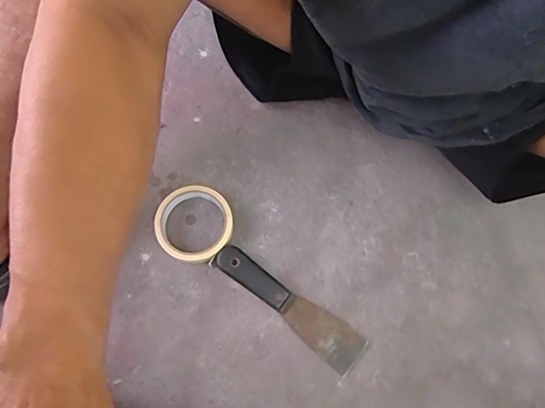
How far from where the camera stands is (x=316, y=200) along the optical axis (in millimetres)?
545

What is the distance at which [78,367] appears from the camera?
9.55 inches

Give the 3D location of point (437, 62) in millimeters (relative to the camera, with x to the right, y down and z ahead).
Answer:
(126, -109, 321)

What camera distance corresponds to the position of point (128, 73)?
260 millimetres

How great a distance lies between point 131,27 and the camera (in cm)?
25.8

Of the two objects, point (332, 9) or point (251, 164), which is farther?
point (251, 164)

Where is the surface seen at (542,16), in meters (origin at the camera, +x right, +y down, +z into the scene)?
(0.151, -0.105, 0.234)

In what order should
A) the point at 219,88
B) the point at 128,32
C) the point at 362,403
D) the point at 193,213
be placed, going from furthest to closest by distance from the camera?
the point at 219,88
the point at 193,213
the point at 362,403
the point at 128,32

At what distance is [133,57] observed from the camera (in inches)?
10.32

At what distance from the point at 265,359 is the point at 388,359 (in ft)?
0.461

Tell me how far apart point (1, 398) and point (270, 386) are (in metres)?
0.297

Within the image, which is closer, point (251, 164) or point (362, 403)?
point (362, 403)

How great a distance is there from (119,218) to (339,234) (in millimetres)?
323

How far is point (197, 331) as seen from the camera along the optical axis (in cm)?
48.8

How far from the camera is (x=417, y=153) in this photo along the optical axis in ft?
1.905

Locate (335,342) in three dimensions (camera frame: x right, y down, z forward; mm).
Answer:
(73, 160, 484)

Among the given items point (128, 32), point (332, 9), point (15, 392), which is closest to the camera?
point (15, 392)

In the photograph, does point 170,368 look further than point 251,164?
No

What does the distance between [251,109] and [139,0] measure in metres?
0.345

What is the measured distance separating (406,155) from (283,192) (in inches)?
7.13

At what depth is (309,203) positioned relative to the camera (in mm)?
542

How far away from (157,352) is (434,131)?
401 millimetres

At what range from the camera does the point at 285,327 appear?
0.492 meters
